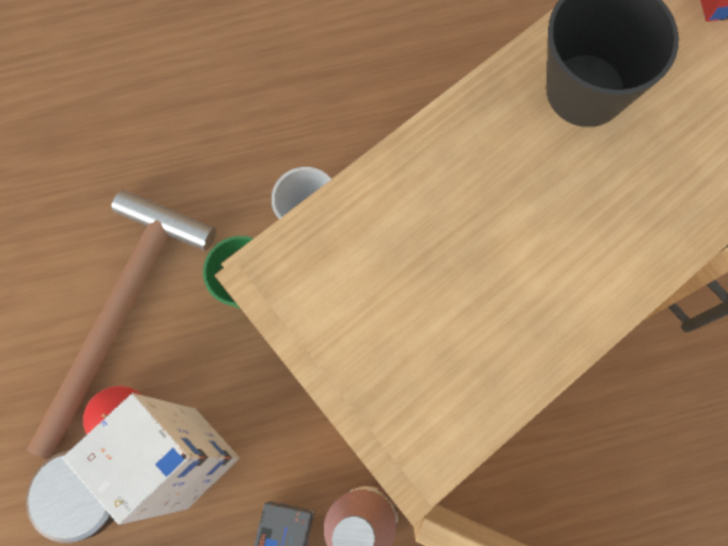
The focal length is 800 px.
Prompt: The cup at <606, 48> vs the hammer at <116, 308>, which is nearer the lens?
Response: The cup

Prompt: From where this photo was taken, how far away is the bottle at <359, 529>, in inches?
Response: 23.1 in

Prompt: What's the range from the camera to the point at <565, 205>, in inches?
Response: 20.6 in

